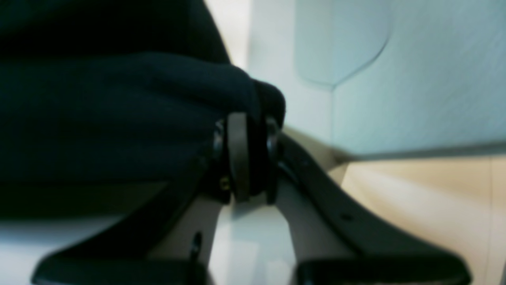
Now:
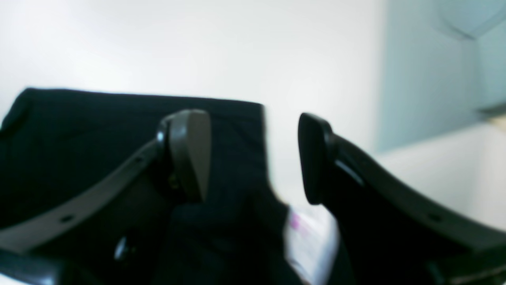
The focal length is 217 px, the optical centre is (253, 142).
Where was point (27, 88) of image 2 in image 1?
out of view
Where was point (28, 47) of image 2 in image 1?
out of view
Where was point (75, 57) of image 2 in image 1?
out of view
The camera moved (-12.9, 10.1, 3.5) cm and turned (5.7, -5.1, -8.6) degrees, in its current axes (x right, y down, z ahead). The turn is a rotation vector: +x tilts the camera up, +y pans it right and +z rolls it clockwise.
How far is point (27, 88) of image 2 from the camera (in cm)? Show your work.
In image 1: out of view, so can't triangulate
Depth ≈ 17.4 cm
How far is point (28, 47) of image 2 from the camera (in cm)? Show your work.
In image 1: out of view, so can't triangulate
Depth ≈ 17.8 cm
